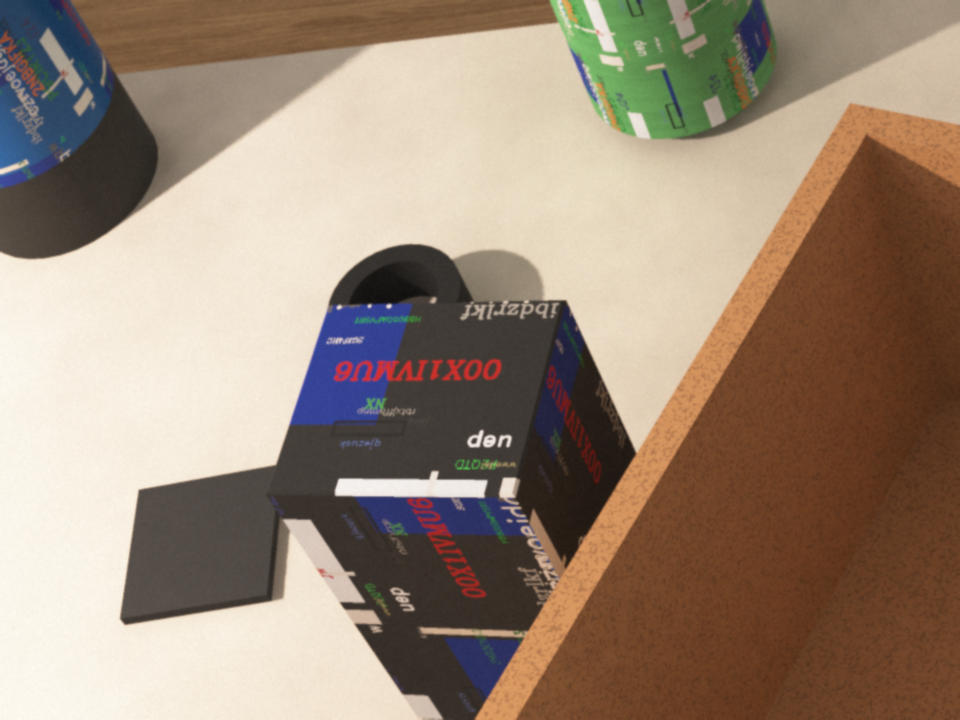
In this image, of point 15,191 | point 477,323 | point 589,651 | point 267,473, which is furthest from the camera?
point 15,191

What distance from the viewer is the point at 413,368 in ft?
1.991

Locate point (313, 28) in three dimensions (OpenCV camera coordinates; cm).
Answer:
(-15.6, -31.0, 215.1)

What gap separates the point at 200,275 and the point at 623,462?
0.242m

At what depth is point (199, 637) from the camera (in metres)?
0.731

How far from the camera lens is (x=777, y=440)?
60.8cm

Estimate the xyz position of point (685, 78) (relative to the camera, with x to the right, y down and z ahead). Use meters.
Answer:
(0.069, -0.094, 0.770)

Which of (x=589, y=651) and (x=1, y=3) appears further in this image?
(x=1, y=3)

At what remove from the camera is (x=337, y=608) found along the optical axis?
2.364ft

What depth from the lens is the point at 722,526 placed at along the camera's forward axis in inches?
23.38

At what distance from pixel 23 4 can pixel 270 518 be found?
203 millimetres

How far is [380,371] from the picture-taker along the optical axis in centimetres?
61.0

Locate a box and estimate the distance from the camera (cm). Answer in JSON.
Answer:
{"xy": [448, 480], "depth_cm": 58.0}

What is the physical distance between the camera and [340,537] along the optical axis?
607mm

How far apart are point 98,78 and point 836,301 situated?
13.19 inches

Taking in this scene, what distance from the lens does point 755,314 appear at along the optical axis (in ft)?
1.908

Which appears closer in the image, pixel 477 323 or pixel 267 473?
pixel 477 323

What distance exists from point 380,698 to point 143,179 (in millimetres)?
262
